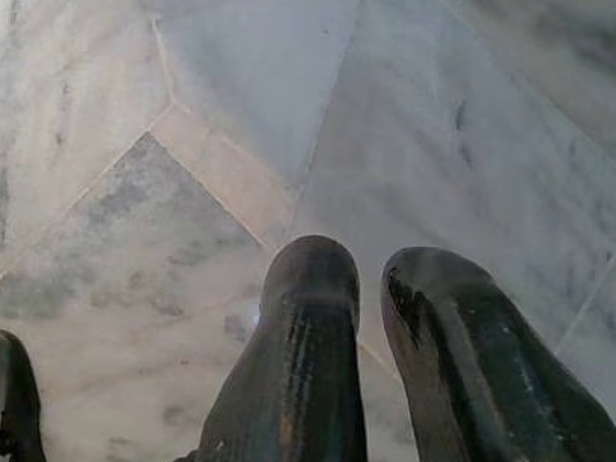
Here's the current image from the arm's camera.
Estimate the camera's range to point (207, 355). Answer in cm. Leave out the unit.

64.0

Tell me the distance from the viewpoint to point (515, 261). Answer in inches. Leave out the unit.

25.2

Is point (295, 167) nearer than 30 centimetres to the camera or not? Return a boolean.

false

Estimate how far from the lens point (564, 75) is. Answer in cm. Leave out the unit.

65.0

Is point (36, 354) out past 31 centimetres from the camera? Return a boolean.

true

